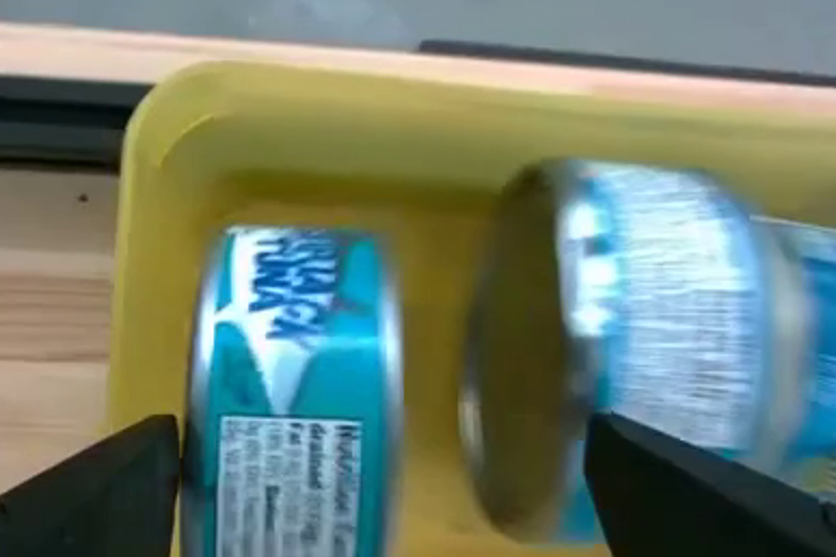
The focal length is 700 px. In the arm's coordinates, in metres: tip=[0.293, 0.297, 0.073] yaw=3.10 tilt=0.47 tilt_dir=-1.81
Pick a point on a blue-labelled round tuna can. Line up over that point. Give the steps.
Blue-labelled round tuna can: at (284, 437)
Where the gripper would land: (387, 439)
Gap right in the image ≈ -0.016 m
Gap up in the image ≈ 0.000 m
Image right, in the arm's axes = (cos(yaw), sin(yaw)) = (cos(3.10), sin(3.10)) = (-0.999, 0.042)
Image up, in the arm's axes = (-sin(yaw), cos(yaw)) = (-0.042, -0.999)
Move = gap right × image right + gap up × image up = -0.016 × (-0.999, 0.042) + 0.000 × (-0.042, -0.999) = (0.016, -0.001) m
Goal = tip + move = (0.293, 0.297) + (0.016, -0.001) = (0.309, 0.296) m
Length of the move = √(0.016² + (-0.001)²) = 0.016 m
Lined up before moving (within 0.02 m)? 0.016 < 0.02, so yes
